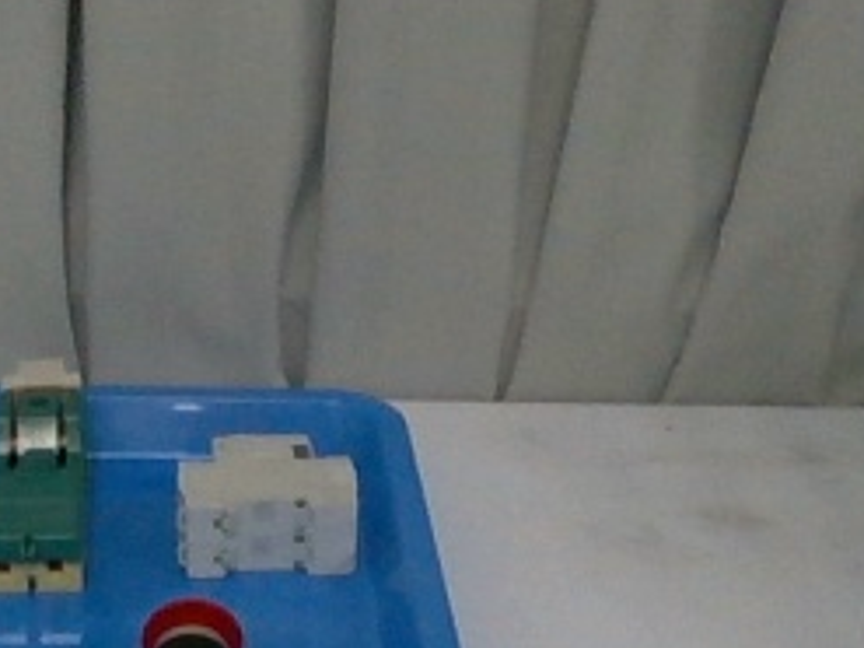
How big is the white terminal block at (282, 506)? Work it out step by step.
Actual size ≈ 7.4 cm
Endpoints: (180, 506), (355, 506)
Size in pixels = 355 - 180 = 175 px
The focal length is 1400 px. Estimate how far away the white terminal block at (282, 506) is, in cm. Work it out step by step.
Distance from the camera = focal length × actual size / size in pixels = 1400 × 7.4 / 175 = 59.2 cm
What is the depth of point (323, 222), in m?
0.70
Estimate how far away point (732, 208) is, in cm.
68.7
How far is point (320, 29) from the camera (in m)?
0.65
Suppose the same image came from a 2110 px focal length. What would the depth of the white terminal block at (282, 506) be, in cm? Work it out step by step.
Distance from the camera = focal length × actual size / size in pixels = 2110 × 7.4 / 175 = 89.2 cm
